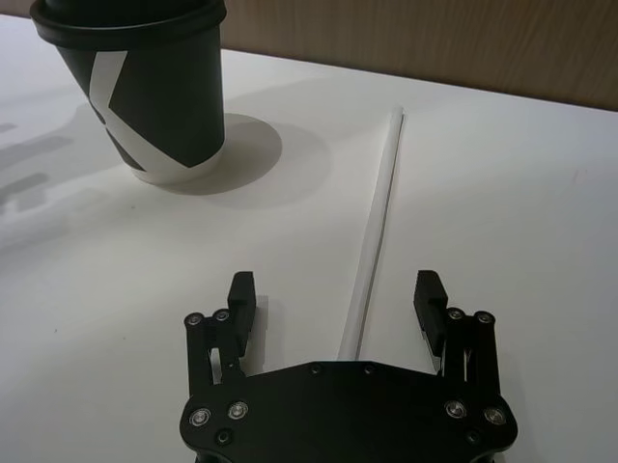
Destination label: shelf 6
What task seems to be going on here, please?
Possibly picking up a straw
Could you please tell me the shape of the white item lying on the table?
Long, thin and straight
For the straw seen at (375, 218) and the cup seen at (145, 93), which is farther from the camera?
Looks like the straw.
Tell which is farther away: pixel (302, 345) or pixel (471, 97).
I'd go with pixel (471, 97).
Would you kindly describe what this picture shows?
A black robotic gripper is positioned over a white surface with a thin white stick-like item between its jaws and a dark cup with a white design nearby.
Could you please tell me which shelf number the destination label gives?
The destination label gives shelf 6.
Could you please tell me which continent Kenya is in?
Kenya is in Africa.
